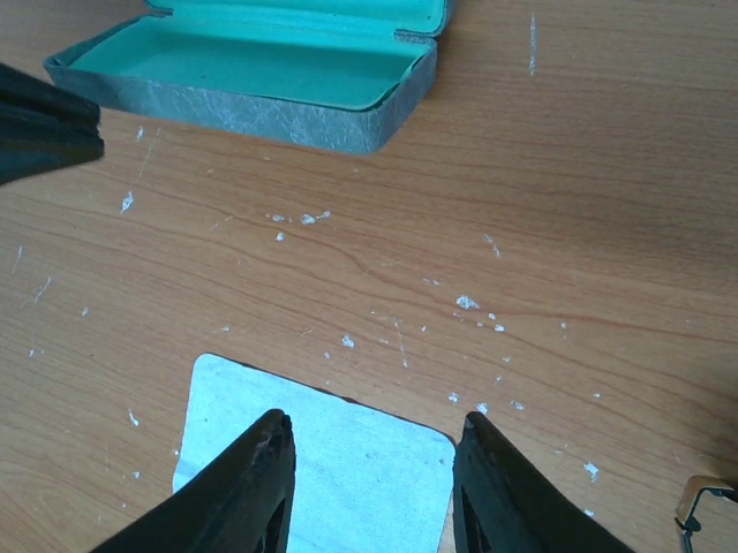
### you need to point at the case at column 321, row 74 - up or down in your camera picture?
Up from the camera's view.

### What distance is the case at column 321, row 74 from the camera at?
Roughly 18.9 cm.

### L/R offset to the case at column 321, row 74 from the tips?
Should be 2.3 cm to the left.

